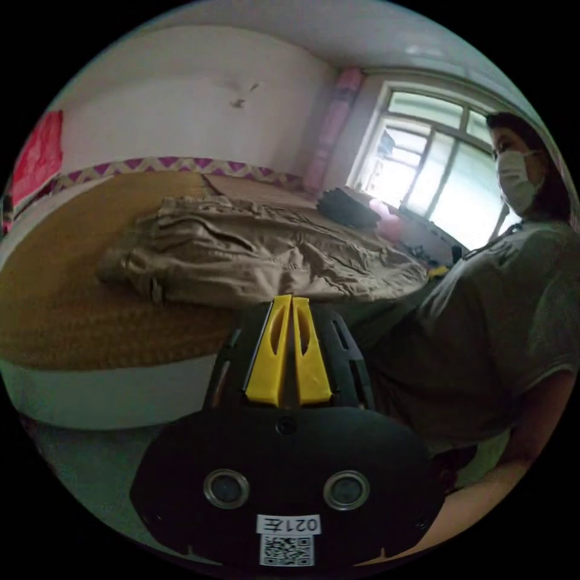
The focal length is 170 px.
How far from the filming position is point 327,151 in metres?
1.617

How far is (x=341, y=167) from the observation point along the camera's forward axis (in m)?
1.639

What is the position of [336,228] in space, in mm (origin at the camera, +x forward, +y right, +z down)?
(580, 155, -240)

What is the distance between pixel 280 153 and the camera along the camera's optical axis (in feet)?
5.428

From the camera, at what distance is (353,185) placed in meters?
1.657

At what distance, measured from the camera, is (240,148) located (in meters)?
1.400

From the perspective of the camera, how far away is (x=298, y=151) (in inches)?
67.83

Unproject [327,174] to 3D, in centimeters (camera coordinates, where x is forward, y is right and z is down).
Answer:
(178.7, 41.9, -149.6)

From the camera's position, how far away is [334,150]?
1602 millimetres

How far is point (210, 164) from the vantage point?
134.6 centimetres

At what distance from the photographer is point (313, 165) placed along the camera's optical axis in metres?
1.736

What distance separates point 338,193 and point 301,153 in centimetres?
150.7

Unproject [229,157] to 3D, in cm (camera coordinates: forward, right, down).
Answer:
(141.2, -69.8, -149.3)
